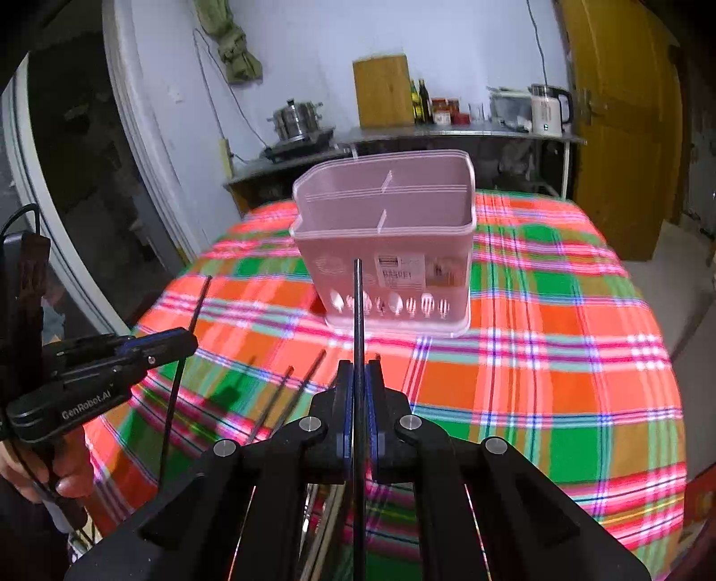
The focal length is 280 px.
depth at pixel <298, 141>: 1.148 m
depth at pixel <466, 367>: 0.211 m
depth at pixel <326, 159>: 1.203 m
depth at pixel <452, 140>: 1.258 m
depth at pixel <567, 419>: 0.147 m
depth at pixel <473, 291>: 0.273 m
